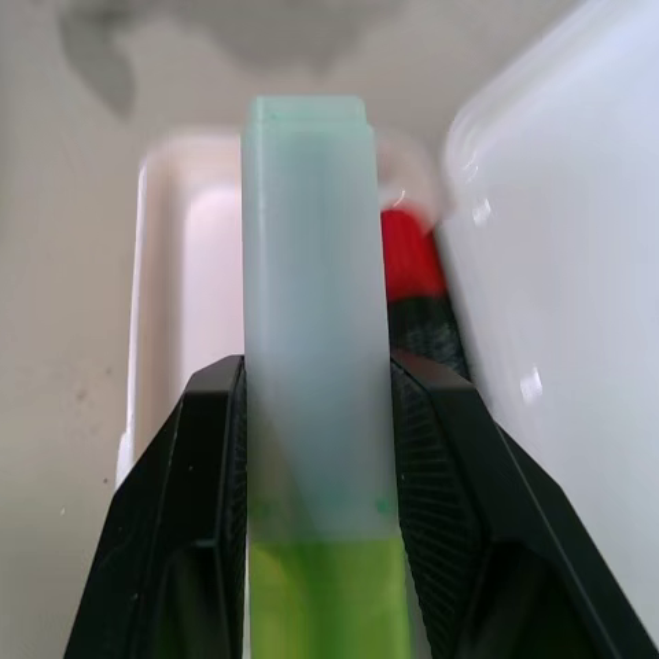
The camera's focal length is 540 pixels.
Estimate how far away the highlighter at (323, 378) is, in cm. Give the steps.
Real size ≈ 2.3 cm
Opposite edges: (247, 382), (390, 375)
Size in the image = sqrt((390 - 247)^2 + (382 - 375)^2) = 143 px
Depth = focal length * real size / size in the image = 540 * 2.3 / 143 = 8.7 cm
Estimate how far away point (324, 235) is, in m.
0.10
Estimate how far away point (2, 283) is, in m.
0.15
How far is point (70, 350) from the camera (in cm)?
13.9
